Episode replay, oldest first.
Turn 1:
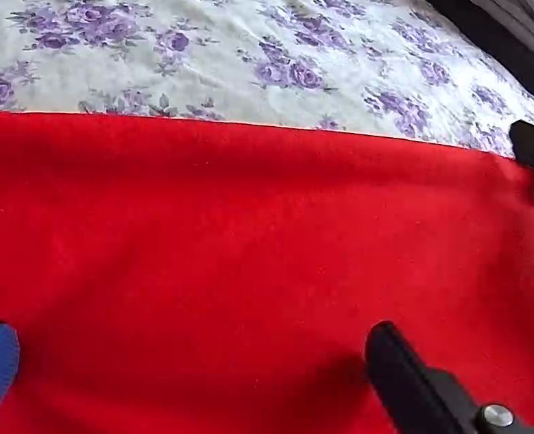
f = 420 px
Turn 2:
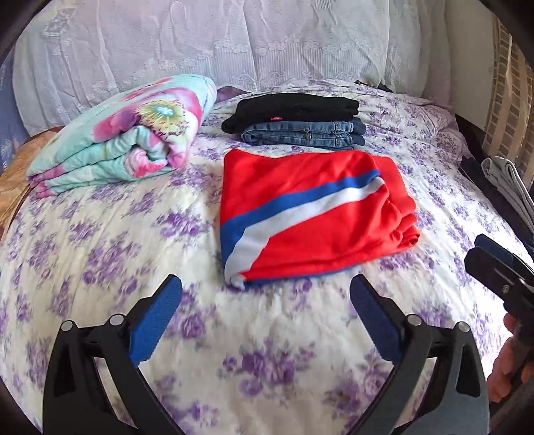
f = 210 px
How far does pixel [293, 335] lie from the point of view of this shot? 14.1 cm
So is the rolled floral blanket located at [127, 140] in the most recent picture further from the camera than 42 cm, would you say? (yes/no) no
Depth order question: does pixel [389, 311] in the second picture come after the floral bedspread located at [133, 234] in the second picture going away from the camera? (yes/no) no
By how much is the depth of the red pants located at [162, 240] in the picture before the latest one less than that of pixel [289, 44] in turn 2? 33.9 cm
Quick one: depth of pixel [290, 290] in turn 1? 12.6 cm
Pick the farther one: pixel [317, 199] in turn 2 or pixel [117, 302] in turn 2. pixel [317, 199] in turn 2
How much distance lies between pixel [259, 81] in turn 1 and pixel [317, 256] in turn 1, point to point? 10.8 cm
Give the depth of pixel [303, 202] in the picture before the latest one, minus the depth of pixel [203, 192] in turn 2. -10.7 cm
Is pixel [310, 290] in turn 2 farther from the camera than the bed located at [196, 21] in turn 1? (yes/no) no
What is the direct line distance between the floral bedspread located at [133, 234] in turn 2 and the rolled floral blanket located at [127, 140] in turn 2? 15.8 cm
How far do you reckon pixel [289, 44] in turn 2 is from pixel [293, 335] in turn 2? 70.7 cm
